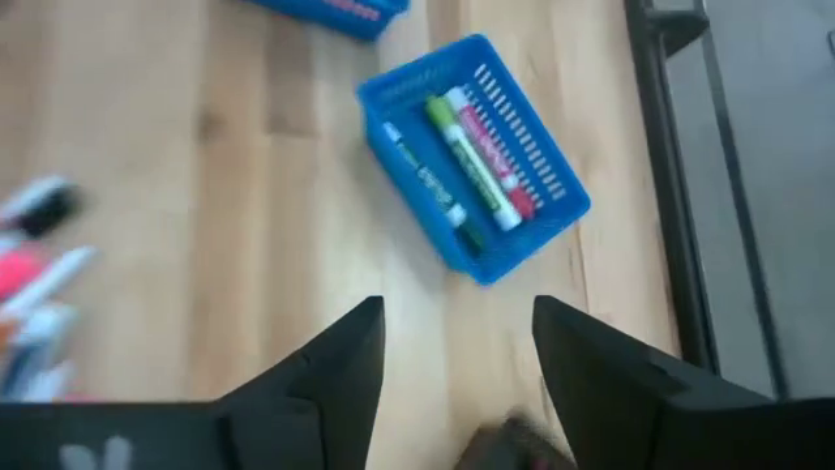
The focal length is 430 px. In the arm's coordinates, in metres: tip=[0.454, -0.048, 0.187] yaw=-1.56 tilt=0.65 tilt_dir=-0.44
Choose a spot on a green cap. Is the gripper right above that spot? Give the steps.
Green cap: at (441, 115)
Where the gripper would land: (344, 323)
Offset right in the image ≈ 0.068 m
Offset up in the image ≈ 0.162 m
Image right, in the arm's axes = (cos(yaw), sin(yaw)) = (cos(-1.56), sin(-1.56)) = (0.011, -1.000)
Image up, in the arm's axes = (-sin(yaw), cos(yaw)) = (1.000, 0.011)
Move = offset right · image right + offset up · image up = 0.068 · (0.011, -1.000) + 0.162 · (1.000, 0.011) = (0.163, -0.066) m
Goal = tip + move = (0.454, -0.048) + (0.163, -0.066) = (0.617, -0.114) m
Distance to move = √(0.163² + (-0.066)²) = 0.176 m
Lined up (within 0.02 m)? 0.176 ≥ 0.02, so no
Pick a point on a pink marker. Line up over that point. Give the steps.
Pink marker: at (471, 123)
Where the gripper would land: (344, 323)
Offset right in the image ≈ 0.091 m
Offset up in the image ≈ 0.156 m
Image right, in the arm's axes = (cos(yaw), sin(yaw)) = (cos(-1.56), sin(-1.56)) = (0.011, -1.000)
Image up, in the arm's axes = (-sin(yaw), cos(yaw)) = (1.000, 0.011)
Move = offset right · image right + offset up · image up = 0.091 · (0.011, -1.000) + 0.156 · (1.000, 0.011) = (0.157, -0.089) m
Goal = tip + move = (0.454, -0.048) + (0.157, -0.089) = (0.611, -0.137) m
Distance to move = √(0.157² + (-0.089)²) = 0.180 m
Lined up before moving (within 0.02 m)? 0.180 ≥ 0.02, so no
